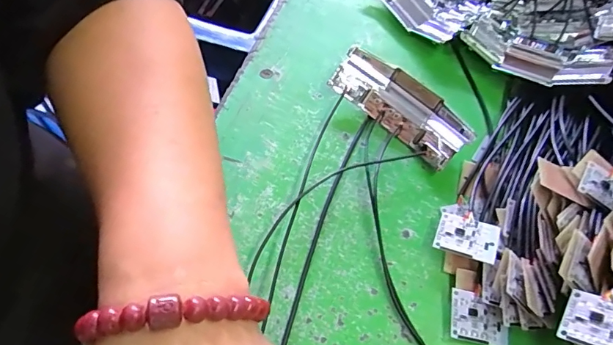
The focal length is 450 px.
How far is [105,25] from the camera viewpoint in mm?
218

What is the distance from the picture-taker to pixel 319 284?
244 millimetres

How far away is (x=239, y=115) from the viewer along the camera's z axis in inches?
12.10

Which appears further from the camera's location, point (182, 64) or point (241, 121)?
point (241, 121)

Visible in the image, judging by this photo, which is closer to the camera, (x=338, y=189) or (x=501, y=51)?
(x=338, y=189)

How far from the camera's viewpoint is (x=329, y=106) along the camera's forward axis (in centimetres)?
31.2

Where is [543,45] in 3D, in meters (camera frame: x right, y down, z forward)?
(0.170, -0.091, 0.322)

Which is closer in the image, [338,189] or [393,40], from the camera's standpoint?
[338,189]

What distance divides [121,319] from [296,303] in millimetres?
118

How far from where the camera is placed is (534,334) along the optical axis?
23.5 cm

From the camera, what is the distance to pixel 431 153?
0.921 feet

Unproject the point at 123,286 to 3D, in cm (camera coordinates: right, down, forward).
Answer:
(-6.0, 3.8, 14.8)

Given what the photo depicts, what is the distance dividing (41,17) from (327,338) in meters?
0.20

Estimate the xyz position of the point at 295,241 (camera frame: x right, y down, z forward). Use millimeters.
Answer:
(-7, 40, 257)

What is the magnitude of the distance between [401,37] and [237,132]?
15.9 cm

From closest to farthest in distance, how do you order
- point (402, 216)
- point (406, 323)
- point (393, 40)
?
point (406, 323), point (402, 216), point (393, 40)

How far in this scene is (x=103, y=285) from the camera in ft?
0.49

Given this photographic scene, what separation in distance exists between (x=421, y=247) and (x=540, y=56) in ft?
0.56

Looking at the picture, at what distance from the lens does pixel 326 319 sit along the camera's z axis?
234 millimetres

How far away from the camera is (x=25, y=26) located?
202 millimetres

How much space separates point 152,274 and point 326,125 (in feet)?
0.60

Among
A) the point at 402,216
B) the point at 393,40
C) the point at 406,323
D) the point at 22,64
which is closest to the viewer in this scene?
the point at 22,64

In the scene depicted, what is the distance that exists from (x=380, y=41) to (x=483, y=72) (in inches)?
3.27
